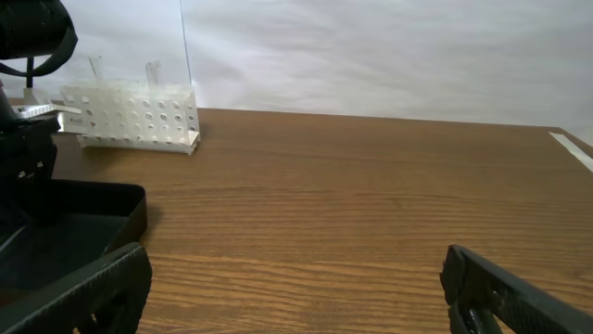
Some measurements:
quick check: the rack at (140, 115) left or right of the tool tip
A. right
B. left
B
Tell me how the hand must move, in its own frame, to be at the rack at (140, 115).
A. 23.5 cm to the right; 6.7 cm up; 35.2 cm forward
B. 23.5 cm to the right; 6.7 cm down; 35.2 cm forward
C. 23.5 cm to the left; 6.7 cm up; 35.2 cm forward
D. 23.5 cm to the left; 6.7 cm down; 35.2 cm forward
D
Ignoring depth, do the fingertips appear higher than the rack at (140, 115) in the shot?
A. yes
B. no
B
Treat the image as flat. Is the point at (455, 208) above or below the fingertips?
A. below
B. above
B
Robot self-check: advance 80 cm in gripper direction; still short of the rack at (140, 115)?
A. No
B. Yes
A
